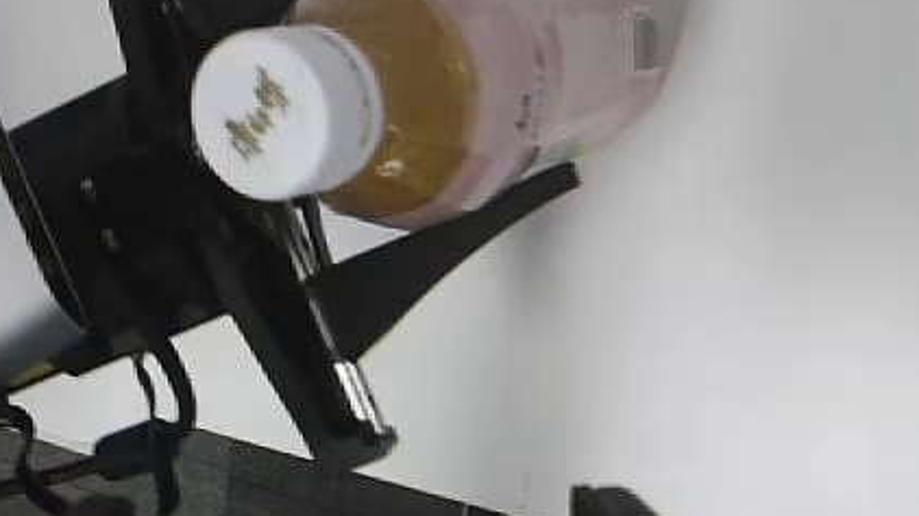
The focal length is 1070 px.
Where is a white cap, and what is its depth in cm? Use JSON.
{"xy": [286, 96], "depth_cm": 18.1}
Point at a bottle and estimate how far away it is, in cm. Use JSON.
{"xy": [427, 75], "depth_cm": 20.5}
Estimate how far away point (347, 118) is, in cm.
18.5
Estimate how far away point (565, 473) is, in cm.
40.2
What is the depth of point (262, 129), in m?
0.185
